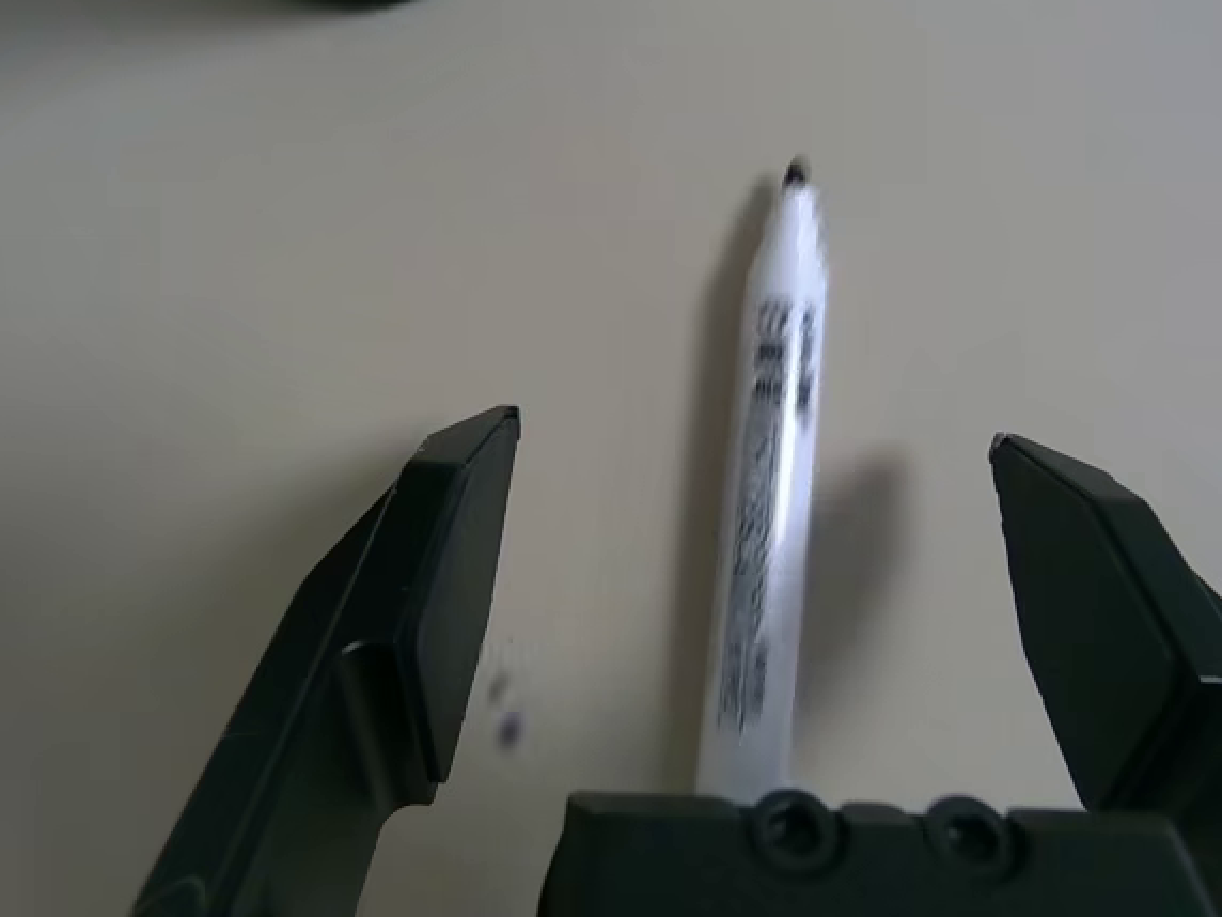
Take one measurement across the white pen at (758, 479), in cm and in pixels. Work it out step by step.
True size: about 1.4 cm
Edges: (726, 476), (812, 484)
Size in the image = sqrt((812 - 726)^2 + (484 - 476)^2) = 86 px
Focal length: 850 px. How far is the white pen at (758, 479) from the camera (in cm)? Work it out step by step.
Distance from the camera = focal length * true size / size in the image = 850 * 1.4 / 86 = 13.8 cm
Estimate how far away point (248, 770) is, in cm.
6.6
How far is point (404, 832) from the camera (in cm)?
14.3
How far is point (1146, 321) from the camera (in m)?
0.14
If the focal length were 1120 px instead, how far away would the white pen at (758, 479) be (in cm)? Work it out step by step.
Distance from the camera = focal length * true size / size in the image = 1120 * 1.4 / 86 = 18.2 cm
